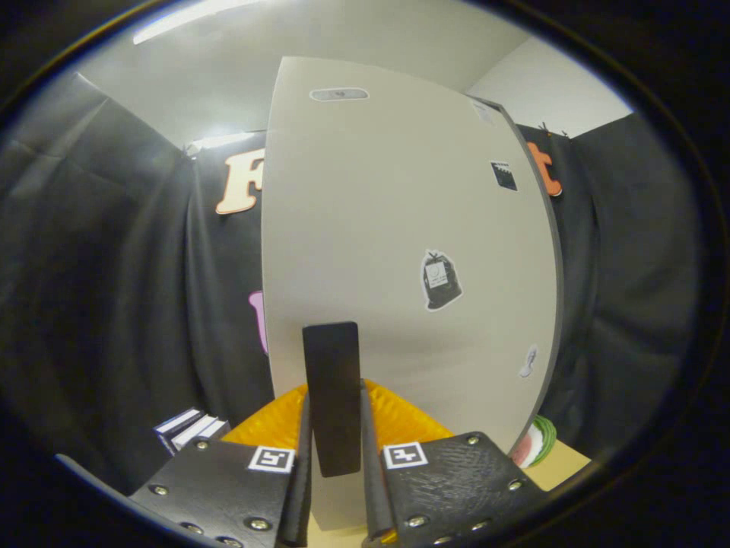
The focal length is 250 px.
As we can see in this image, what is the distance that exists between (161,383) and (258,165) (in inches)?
36.20

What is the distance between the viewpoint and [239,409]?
0.67m

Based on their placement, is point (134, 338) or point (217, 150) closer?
point (134, 338)

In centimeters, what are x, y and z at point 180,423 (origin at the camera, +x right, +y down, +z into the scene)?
(-38.4, 36.7, 32.4)

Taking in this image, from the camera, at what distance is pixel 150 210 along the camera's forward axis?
0.55 metres

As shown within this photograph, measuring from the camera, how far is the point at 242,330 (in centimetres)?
71.0

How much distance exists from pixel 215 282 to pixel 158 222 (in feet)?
1.05

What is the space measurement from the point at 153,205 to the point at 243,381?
74.5 centimetres

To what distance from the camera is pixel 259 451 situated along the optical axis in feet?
0.19

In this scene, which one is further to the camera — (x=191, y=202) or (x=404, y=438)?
(x=191, y=202)

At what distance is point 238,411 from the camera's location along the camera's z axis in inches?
26.36

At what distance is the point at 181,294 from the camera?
0.69 metres

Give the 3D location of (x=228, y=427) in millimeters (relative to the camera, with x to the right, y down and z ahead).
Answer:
(-307, 409, 407)

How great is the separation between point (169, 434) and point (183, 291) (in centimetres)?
57.8

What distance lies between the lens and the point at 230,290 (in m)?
0.72

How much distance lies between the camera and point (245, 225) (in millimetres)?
745

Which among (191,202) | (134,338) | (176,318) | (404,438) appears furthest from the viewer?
(191,202)

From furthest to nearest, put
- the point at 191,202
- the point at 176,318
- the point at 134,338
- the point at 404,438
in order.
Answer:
the point at 191,202
the point at 176,318
the point at 134,338
the point at 404,438

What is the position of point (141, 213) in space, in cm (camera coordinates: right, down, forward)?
(-67.0, -22.7, 51.0)

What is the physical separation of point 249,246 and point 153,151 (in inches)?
21.92

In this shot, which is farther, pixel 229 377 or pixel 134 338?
pixel 229 377

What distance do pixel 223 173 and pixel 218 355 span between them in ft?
2.50

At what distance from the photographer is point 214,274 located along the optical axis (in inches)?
28.32
